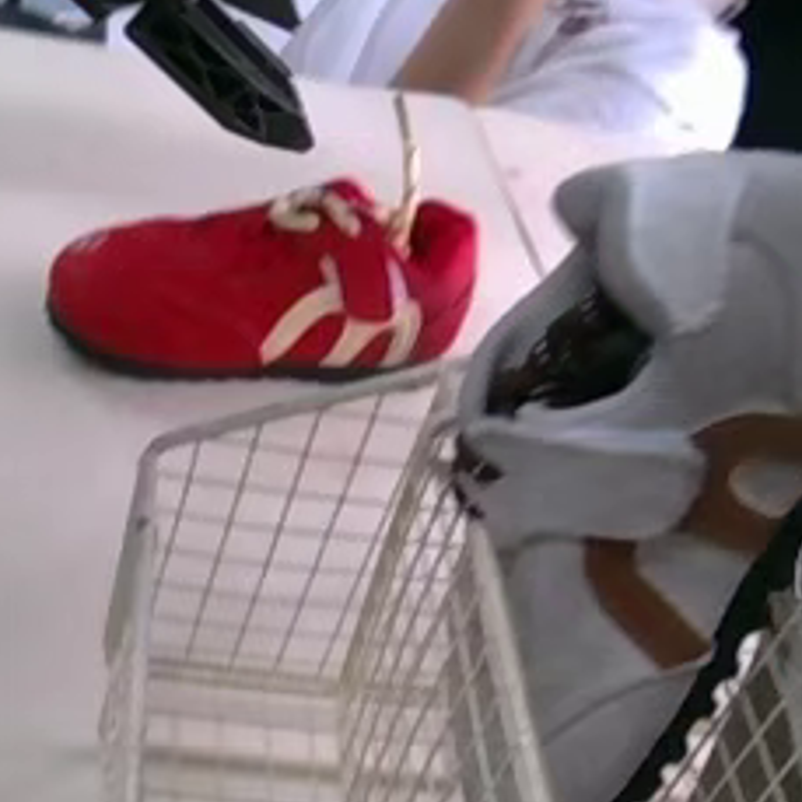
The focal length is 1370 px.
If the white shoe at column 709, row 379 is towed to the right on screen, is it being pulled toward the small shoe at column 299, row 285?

no

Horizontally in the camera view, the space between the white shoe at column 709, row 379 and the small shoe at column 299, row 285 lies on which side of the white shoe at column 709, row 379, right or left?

left

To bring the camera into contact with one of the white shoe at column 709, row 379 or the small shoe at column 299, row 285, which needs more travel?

the small shoe

